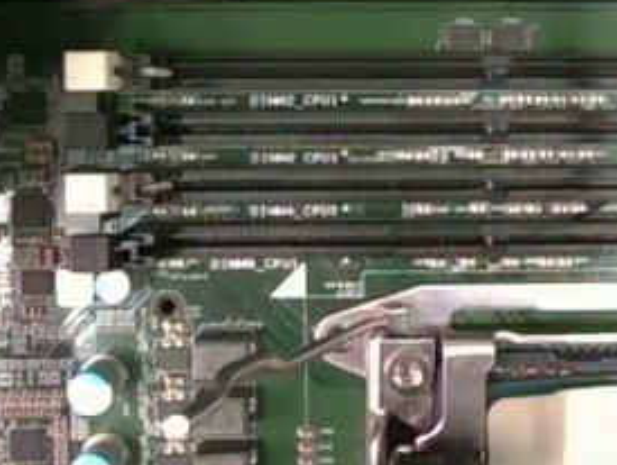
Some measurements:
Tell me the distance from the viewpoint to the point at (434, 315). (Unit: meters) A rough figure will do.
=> The range from the camera to the point at (434, 315) is 0.17 m.
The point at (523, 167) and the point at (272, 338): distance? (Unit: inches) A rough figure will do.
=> From the point at (523, 167) to the point at (272, 338) it is 2 in.
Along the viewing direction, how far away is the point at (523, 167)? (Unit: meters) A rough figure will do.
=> The depth of the point at (523, 167) is 0.16 m.
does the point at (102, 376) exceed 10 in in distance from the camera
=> No.
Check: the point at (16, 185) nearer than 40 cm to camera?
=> Yes.
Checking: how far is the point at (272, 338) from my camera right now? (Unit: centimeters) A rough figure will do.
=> Measured from the camera, the point at (272, 338) is 17 cm away.
